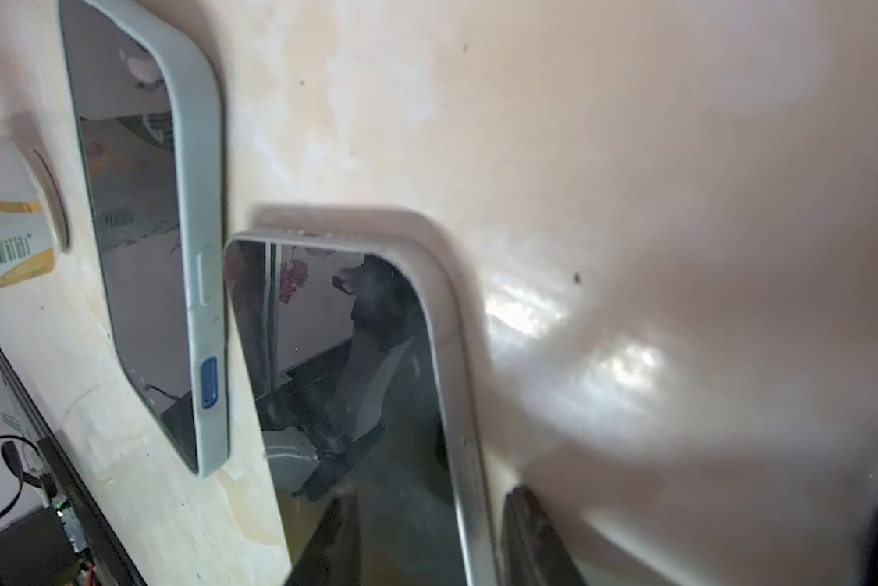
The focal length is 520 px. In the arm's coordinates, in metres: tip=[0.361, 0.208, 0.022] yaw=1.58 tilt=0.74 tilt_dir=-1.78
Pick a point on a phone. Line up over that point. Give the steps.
Phone: pixel (375, 358)
Where the gripper would land: (451, 491)
Gap right in the picture ≈ -0.019 m
Gap up in the picture ≈ 0.019 m
Picture right, in the arm's axes = (cos(yaw), sin(yaw)) = (cos(1.58), sin(1.58)) = (-0.009, 1.000)
Picture up, in the arm's axes = (-sin(yaw), cos(yaw)) = (-1.000, -0.009)
Move = gap right × picture right + gap up × picture up = -0.019 × (-0.009, 1.000) + 0.019 × (-1.000, -0.009) = (-0.019, -0.019) m
Target = tip + move = (0.361, 0.208) + (-0.019, -0.019) = (0.342, 0.189) m
Length of the move = √((-0.019)² + (-0.019)²) = 0.027 m
Lined up before moving (within 0.02 m)? 0.027 ≥ 0.02, so no
